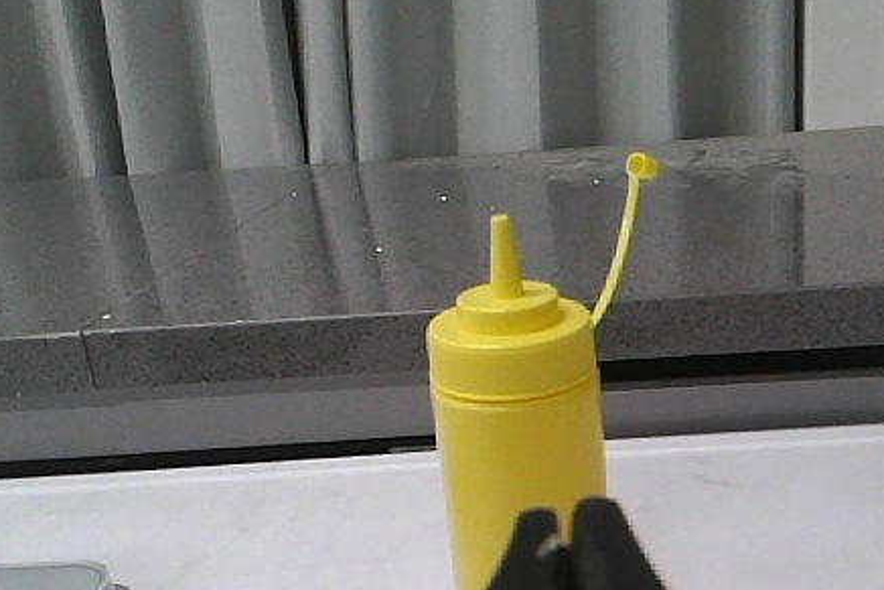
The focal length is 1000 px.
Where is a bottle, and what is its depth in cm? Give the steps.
Pixel: (513, 351)
Opposite edges: (429, 364), (600, 392)
Span in pixels = √((600 - 429)² + (392 - 364)²) = 173 px
Real span ≈ 6.4 cm
Distance from the camera = focal length × real span / span in pixels = 1000 × 6.4 / 173 = 37.0 cm
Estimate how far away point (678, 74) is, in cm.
119.7
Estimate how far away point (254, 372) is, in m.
0.64
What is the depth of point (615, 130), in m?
1.26
